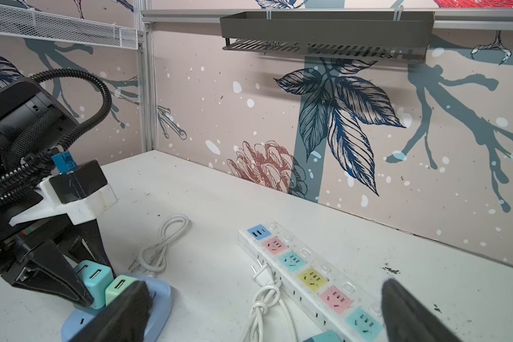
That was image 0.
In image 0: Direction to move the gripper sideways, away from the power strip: left.
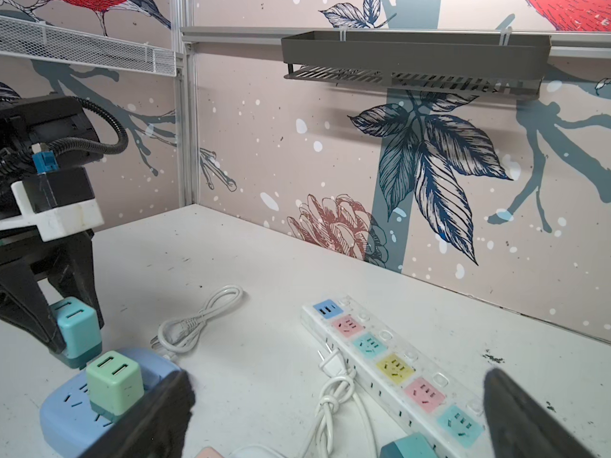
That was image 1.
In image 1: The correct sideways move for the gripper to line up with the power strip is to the right.
